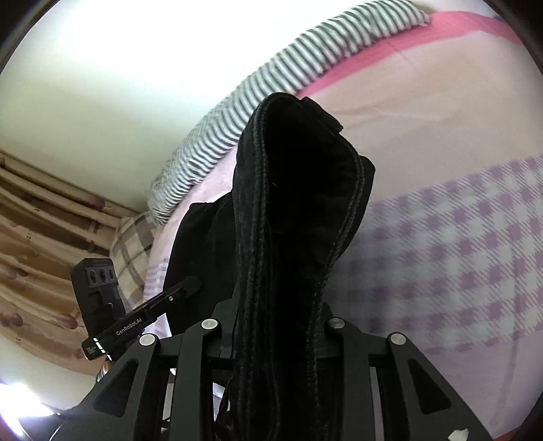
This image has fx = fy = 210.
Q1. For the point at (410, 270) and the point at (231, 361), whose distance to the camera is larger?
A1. point at (410, 270)

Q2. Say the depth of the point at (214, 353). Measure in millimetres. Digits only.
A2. 65

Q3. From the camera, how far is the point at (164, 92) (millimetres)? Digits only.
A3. 469

